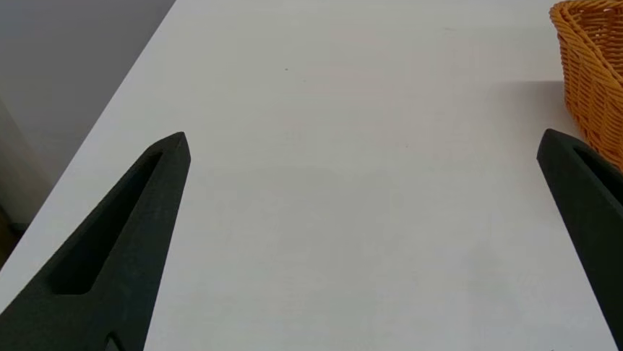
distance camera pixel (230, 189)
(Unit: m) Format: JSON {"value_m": 0.387}
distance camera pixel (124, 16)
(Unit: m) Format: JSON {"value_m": 0.725}
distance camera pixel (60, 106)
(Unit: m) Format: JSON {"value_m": 0.854}
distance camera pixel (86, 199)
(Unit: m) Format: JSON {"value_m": 0.383}
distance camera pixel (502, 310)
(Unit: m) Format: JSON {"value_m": 0.299}
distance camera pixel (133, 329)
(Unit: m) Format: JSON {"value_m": 0.085}
